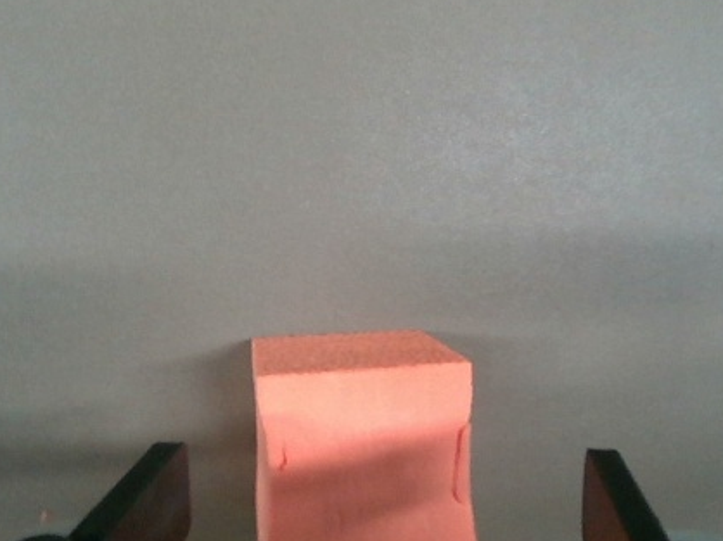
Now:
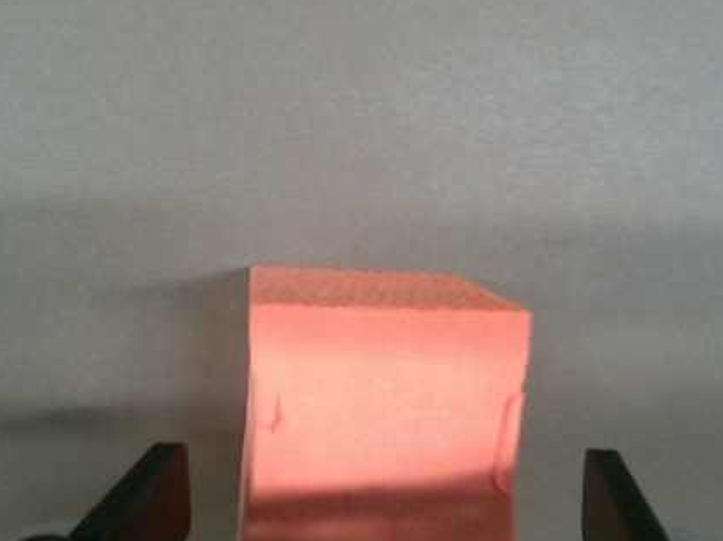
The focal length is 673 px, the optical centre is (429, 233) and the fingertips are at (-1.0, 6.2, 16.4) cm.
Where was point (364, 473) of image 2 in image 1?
[353, 498]
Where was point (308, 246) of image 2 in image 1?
[296, 317]
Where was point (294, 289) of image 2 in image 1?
[288, 359]
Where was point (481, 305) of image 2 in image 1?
[433, 359]
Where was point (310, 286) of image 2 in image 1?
[300, 354]
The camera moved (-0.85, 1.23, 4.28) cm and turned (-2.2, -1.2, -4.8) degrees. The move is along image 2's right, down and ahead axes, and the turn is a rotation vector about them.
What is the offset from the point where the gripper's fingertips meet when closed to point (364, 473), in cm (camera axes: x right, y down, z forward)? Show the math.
In image 1: (353, 498)
Lens distortion: small
With the camera's turn undone = (353, 498) rotated by (2.2, 1.2, 4.8) degrees = (348, 461)
Shift in x = 348 - 364 = -16 px
Pixels from centre = 348 - 429 = -81 px
Depth = (focal length · move right - pixels from centre · move ahead) / shift = (673 · (-0.85) - (-81) · 4.28) / (-16) = (-572.05 - (-346.68)) / (-16) = -225.37 / (-16) = 14.1 cm
Right of the camera = (x - centre x) · depth / focal length = (364 - 429) · 14.1 / 673 = -1.4 cm
Down from the camera = (y - centre y) · depth / focal length = (473 - 233) · 14.1 / 673 = 5.0 cm
Offset = (right, down, depth) - fingertips = (-1.4, 5.0, 14.1) - (-1.0, 6.2, 16.4) = (-0.4, -1.2, -2.3) cm
Is that point where the fingertips would close? maybe
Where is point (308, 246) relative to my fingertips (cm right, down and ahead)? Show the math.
In image 1: (296, 317)
Lens distortion: small
With the camera's turn undone = (296, 317) rotated by (2.2, 1.2, 4.8) degrees = (306, 280)
Shift in y = 280 - 246 = 34 px
Pixels from centre = 280 - 233 = 47 px
Depth = (focal length · move down - pixels from centre · move ahead) / shift = (673 · 1.23 - 47 · 4.28) / 34 = (827.79 - 201.16) / 34 = 626.63 / 34 = 18.4 cm
Right of the camera = (x - centre x) · depth / focal length = (308 - 429) · 18.4 / 673 = -3.3 cm
Down from the camera = (y - centre y) · depth / focal length = (246 - 233) · 18.4 / 673 = 0.4 cm
Offset = (right, down, depth) - fingertips = (-3.3, 0.4, 18.4) - (-1.0, 6.2, 16.4) = (-2.3, -5.8, 2.0) cm
Is that point where the fingertips would close? no
